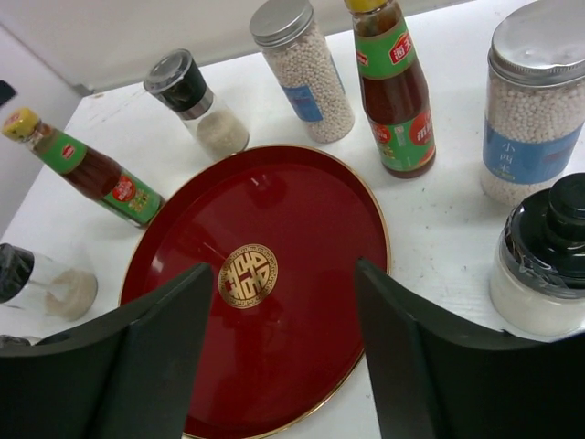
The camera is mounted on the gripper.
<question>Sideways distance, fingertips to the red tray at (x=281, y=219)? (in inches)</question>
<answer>left by 0.3</answer>
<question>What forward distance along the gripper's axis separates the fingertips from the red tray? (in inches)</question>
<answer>6.9</answer>
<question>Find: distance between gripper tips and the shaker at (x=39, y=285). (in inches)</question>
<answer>14.8</answer>
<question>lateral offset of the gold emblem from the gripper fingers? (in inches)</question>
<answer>left by 1.6</answer>
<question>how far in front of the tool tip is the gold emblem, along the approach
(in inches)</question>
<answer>4.7</answer>
